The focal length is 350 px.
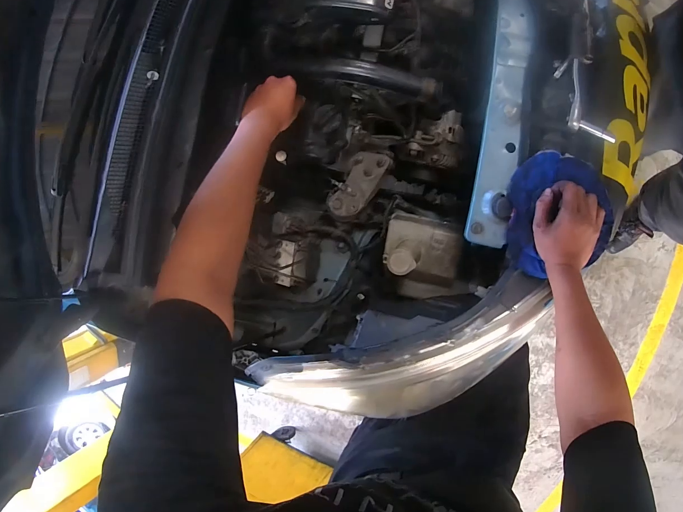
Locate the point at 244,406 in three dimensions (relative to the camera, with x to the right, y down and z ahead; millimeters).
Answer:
(-550, 846, 1768)

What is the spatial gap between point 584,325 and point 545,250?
13.9cm

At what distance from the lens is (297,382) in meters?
0.526

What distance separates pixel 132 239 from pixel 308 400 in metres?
0.393

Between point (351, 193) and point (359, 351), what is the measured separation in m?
0.296

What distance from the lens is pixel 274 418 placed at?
1783mm

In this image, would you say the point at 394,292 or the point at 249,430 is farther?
the point at 249,430

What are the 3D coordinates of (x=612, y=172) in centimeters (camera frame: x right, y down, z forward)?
(40.6, -12.5, 38.8)

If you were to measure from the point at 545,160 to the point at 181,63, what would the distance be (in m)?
0.561

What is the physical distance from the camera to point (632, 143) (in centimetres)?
37.0

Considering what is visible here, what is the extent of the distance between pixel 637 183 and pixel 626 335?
0.604 meters

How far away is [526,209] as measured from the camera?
0.446 meters

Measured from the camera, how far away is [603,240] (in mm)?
402

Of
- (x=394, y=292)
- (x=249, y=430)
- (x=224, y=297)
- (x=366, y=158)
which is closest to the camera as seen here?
(x=224, y=297)

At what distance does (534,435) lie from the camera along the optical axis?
525 millimetres

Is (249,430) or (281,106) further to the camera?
(249,430)

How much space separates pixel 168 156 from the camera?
0.506 metres

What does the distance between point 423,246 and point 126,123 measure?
56.8cm

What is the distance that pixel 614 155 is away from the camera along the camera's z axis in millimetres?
379

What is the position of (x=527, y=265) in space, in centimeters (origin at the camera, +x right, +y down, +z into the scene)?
(27.8, 1.4, 46.5)

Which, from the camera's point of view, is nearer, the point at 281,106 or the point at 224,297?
the point at 224,297

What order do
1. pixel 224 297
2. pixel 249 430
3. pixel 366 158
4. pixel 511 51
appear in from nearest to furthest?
pixel 224 297 < pixel 511 51 < pixel 366 158 < pixel 249 430

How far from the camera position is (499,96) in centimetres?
43.8
